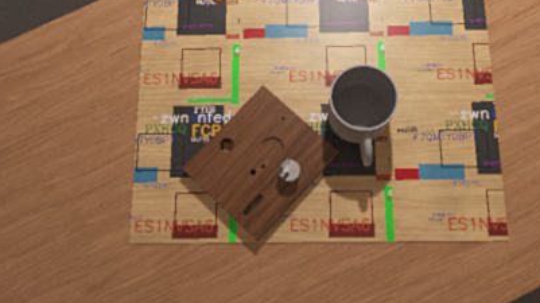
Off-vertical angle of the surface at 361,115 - 90 deg
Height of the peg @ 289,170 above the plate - 2 cm
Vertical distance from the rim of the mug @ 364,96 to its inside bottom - 8 cm
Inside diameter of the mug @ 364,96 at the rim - 8 cm
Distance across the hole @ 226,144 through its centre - 2 cm
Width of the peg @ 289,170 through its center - 3 cm
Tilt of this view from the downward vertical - 12 deg
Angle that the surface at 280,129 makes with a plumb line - 89 deg
